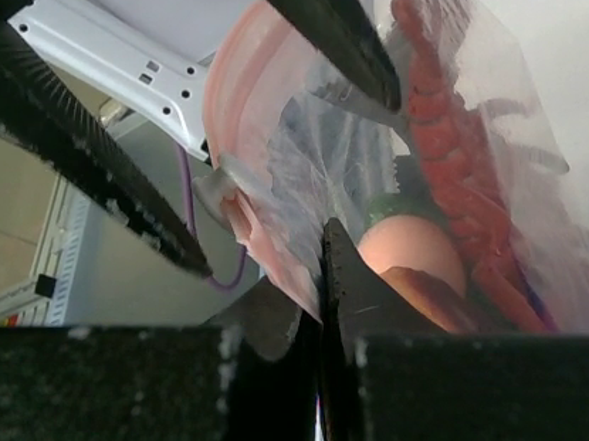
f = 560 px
Point (112, 3) has a depth from the camera of 68 cm.
Point (17, 189) sits deeper in the scene than point (310, 37), by 138 cm.
Out of point (403, 428) and point (365, 268), closest to the camera is point (403, 428).
Out of point (161, 433) and point (582, 12), the one further from the camera is point (582, 12).
The actual distance between point (17, 189) and point (403, 428) is close to 165 cm.
The segment joining point (161, 433) and point (582, 12) has a length of 52 cm.
